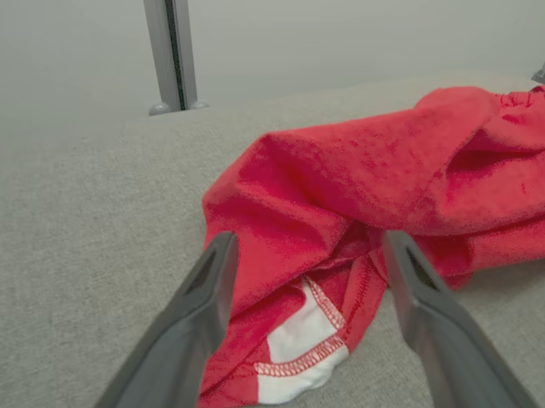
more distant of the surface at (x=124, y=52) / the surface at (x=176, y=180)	The surface at (x=124, y=52).
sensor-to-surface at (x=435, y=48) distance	82.4 centimetres.
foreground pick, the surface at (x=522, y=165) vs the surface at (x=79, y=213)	The surface at (x=522, y=165).
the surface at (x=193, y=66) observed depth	65.8 centimetres.
